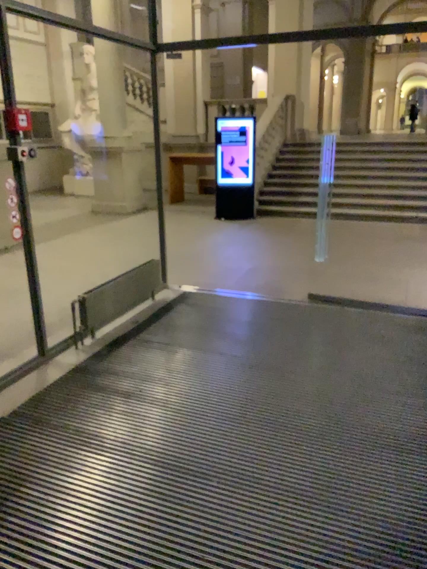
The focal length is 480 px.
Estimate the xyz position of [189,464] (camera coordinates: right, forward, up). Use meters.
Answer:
(-0.12, 2.36, -0.92)

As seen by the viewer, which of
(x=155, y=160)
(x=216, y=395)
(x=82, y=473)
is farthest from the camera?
(x=155, y=160)

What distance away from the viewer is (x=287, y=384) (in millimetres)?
3092

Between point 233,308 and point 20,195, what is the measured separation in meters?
2.09

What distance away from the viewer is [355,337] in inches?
148

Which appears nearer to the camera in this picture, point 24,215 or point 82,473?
point 82,473

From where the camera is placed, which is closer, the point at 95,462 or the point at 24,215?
the point at 95,462

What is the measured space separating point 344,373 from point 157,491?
158 centimetres

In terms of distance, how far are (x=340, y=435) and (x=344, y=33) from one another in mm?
3085

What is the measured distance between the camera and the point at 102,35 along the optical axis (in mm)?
3697

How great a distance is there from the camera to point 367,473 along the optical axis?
228 centimetres

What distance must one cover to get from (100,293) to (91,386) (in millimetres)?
1021

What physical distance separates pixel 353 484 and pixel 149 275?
2923 mm

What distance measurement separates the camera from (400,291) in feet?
15.4

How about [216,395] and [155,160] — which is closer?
[216,395]

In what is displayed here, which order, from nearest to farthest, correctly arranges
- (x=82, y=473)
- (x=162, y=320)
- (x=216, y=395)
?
(x=82, y=473) → (x=216, y=395) → (x=162, y=320)

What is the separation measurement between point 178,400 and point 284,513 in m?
1.06

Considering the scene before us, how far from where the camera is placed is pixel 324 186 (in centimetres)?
439

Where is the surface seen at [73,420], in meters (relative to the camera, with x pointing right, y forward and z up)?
(-0.79, 2.72, -0.81)

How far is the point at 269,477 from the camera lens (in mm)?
2260

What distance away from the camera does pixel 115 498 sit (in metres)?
2.14

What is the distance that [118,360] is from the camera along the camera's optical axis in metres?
3.46

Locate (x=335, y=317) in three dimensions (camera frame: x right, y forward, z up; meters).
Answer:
(1.07, 4.16, -0.35)
